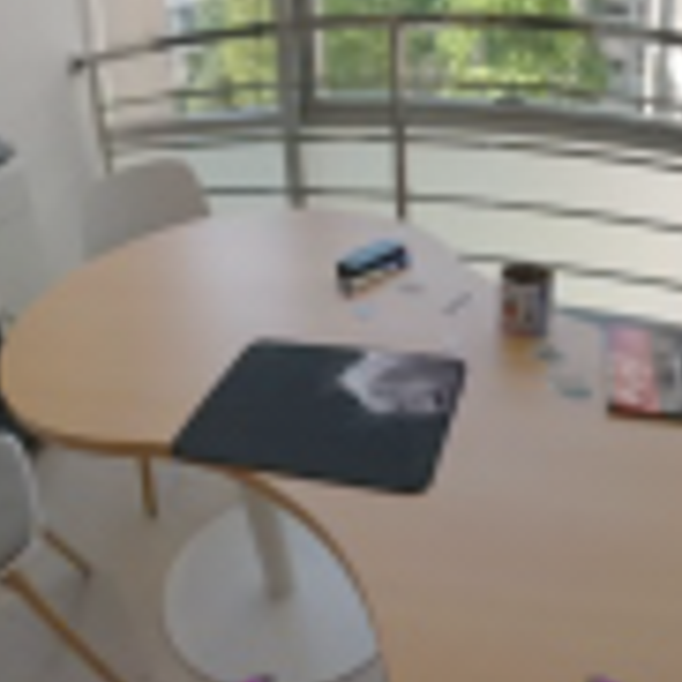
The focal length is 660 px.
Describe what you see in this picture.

A curved, light wooden table holds a dark mat, a cylindrical container and a few other small items, with chairs nearby and a metal railing in front of windows.

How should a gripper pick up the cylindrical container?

Grip its sides gently, keeping it upright

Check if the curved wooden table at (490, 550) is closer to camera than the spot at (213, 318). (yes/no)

yes

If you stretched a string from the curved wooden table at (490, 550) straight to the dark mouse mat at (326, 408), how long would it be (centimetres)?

28.0

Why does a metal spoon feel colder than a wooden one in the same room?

Metal conducts heat away from your hand faster than wood does.

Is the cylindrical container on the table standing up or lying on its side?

Standing upright

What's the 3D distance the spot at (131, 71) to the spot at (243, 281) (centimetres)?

183.4

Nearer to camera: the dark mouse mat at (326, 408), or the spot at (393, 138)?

dark mouse mat at (326, 408)

